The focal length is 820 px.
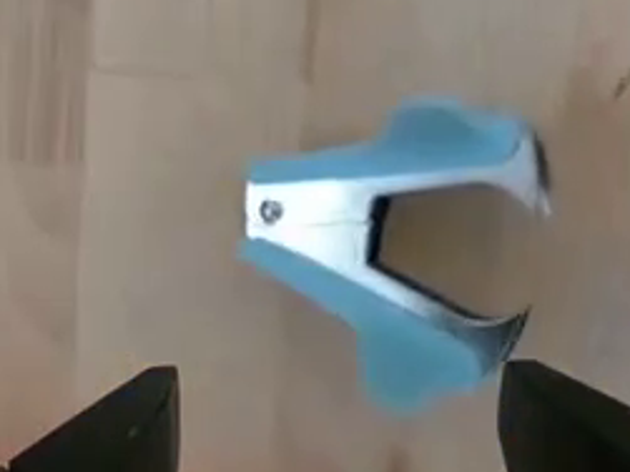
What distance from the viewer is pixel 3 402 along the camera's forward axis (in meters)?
0.186

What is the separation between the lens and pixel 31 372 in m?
0.183

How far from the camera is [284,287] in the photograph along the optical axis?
0.168 m

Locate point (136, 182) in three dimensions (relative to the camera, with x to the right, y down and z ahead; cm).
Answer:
(-3.8, -1.2, 17.2)

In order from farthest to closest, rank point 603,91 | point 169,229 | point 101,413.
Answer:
point 169,229 > point 603,91 > point 101,413

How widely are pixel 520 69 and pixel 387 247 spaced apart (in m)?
0.042

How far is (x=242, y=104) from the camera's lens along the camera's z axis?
0.540ft

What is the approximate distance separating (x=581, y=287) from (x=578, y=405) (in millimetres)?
70

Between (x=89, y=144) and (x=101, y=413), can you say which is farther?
(x=89, y=144)

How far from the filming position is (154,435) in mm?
86

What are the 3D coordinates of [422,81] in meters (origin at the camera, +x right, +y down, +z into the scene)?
(0.020, -0.029, 0.157)

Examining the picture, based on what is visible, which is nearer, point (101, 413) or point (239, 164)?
point (101, 413)

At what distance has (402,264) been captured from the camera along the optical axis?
0.163 meters

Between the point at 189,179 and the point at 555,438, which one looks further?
the point at 189,179

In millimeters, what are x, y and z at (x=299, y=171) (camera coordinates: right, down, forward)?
(-3, -12, 148)

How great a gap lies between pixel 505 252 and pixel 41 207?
0.100 m

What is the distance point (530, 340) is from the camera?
16.0cm

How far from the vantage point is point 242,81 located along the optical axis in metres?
0.164

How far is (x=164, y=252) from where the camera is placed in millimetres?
173

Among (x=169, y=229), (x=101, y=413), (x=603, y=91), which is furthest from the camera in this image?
(x=169, y=229)

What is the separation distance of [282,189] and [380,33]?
0.037 meters

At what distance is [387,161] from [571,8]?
4.6cm

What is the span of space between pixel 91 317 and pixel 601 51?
0.117 m
